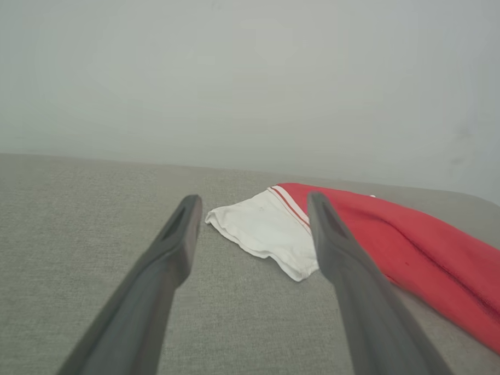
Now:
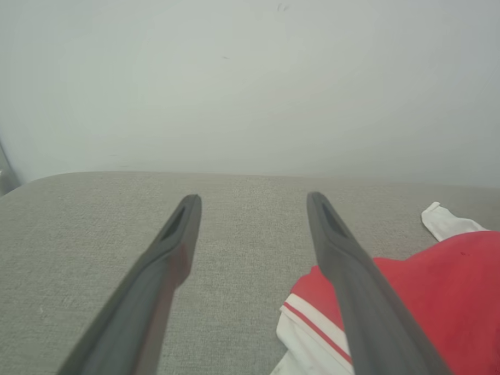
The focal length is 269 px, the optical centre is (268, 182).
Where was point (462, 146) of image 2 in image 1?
[371, 150]
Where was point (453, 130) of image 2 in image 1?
[364, 135]
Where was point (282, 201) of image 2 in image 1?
[199, 190]
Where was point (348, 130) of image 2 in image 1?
[273, 128]
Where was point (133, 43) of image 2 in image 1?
[49, 17]
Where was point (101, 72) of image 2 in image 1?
[9, 45]
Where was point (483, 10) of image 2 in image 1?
[391, 31]
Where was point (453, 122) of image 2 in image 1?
[364, 128]
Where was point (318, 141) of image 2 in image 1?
[245, 137]
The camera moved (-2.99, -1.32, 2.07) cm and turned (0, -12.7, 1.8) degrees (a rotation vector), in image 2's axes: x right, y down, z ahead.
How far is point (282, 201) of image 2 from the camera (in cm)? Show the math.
Same point in image 1: (199, 190)
Lens distortion: small
Corrected for the turn = (199, 190) rotated by (0, 12.7, -1.8) degrees = (260, 191)
Disparity in x = 260 − 282 = -22 px
Pixels from centre = 260 − 268 = -8 px
Depth = (focal length × move right − pixels from centre × move ahead) ÷ disparity = (269 × (-2.99) − (-8) × 2.07) ÷ (-22) = (-804.31 − (-16.56)) ÷ (-22) = -787.75 ÷ (-22) = 35.8 cm
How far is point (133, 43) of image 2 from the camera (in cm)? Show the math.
Same point in image 1: (49, 17)
Lens distortion: too large to triangulate
Estimated depth ≈ 50.8 cm
